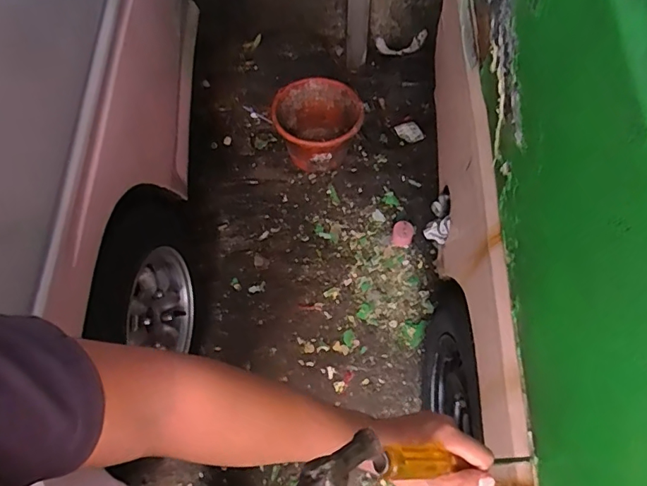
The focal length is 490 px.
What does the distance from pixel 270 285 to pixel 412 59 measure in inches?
34.34

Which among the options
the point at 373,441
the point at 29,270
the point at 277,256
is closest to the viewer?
the point at 373,441

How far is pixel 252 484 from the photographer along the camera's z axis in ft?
3.916

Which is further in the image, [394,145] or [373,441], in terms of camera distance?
[394,145]

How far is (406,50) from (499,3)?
113.2 centimetres

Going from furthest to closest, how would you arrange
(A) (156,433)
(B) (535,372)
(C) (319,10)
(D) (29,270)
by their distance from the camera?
(C) (319,10), (D) (29,270), (B) (535,372), (A) (156,433)

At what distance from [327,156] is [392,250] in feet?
1.154

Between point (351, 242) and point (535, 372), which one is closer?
point (535, 372)

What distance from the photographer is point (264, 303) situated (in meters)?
1.389

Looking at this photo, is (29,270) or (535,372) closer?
(535,372)

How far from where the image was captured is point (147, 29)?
1.015m

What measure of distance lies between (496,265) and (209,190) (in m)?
1.104

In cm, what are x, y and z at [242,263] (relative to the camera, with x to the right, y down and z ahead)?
(-24.0, 6.2, 144.5)

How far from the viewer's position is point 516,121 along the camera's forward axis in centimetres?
57.4

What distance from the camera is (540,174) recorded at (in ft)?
1.691

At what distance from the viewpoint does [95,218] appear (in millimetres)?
795

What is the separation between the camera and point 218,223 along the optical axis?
59.05 inches

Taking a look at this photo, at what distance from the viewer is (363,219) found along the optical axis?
4.914ft

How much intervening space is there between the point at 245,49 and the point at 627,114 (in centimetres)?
153.0

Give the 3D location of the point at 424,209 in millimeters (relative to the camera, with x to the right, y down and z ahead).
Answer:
(313, -104, 1515)

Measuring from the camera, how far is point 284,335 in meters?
1.345

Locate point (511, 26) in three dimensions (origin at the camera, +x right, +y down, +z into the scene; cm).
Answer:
(22.5, -25.9, 58.5)

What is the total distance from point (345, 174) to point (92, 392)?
1.328 m
